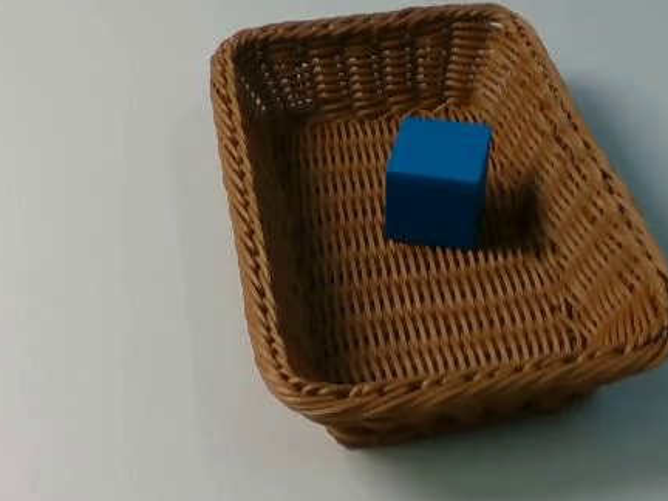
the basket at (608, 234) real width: 19.8 centimeters.
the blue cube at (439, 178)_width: 5.2 centimeters.
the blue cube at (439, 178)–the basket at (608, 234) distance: 9.1 centimeters.
